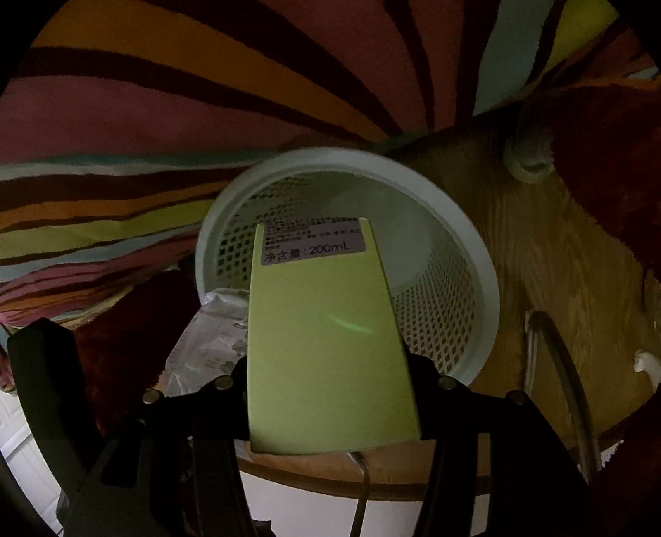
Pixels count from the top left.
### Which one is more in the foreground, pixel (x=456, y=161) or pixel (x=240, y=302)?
Pixel (x=240, y=302), by the look of it.

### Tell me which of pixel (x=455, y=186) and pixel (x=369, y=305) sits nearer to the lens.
Pixel (x=369, y=305), by the look of it.

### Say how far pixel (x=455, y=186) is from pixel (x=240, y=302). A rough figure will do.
approx 322 mm

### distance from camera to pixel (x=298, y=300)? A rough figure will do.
It's 80 mm away.

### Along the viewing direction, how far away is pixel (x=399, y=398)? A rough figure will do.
I'd estimate 62 mm.

